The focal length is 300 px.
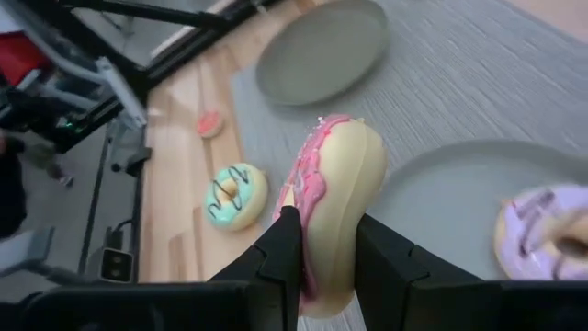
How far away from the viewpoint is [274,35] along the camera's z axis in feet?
1.72

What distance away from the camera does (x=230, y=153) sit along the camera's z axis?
1.394 ft

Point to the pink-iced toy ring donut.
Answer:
[333, 211]

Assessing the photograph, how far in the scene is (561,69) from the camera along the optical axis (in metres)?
0.27

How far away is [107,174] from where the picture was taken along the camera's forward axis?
2.28 m

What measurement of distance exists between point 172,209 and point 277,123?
0.19m

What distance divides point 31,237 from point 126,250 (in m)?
0.52

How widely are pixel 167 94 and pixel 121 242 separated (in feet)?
1.06

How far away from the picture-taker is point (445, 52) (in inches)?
13.24

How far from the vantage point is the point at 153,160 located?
1.667ft

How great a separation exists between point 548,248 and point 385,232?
0.554 ft

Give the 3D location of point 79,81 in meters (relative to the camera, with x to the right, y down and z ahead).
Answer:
(-1.320, -0.528, 1.808)

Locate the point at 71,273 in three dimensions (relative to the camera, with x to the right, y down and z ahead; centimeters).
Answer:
(-72.9, 34.5, 96.1)

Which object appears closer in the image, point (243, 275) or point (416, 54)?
point (243, 275)

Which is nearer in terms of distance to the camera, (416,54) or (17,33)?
(416,54)

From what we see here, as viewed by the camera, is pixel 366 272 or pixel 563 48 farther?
pixel 563 48

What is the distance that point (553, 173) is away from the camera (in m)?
0.23

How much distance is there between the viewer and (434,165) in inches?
10.56
